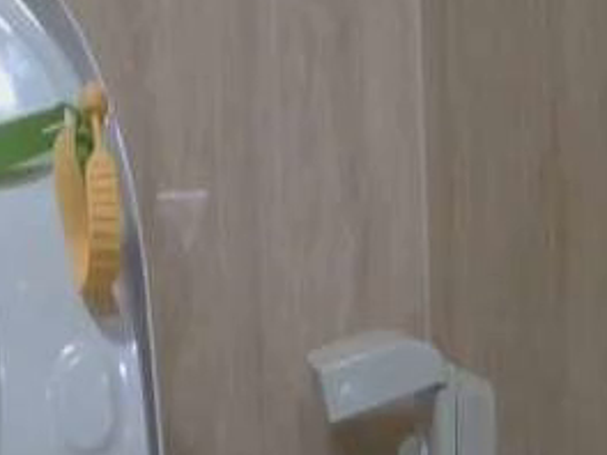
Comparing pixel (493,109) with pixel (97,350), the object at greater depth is pixel (493,109).
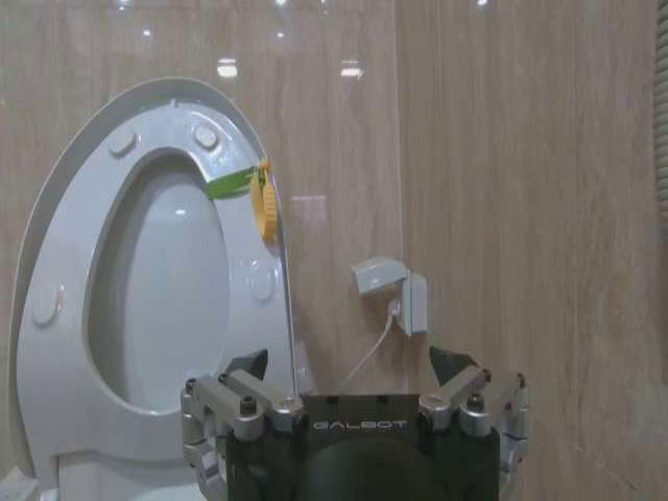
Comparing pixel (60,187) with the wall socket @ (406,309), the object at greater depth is the wall socket @ (406,309).
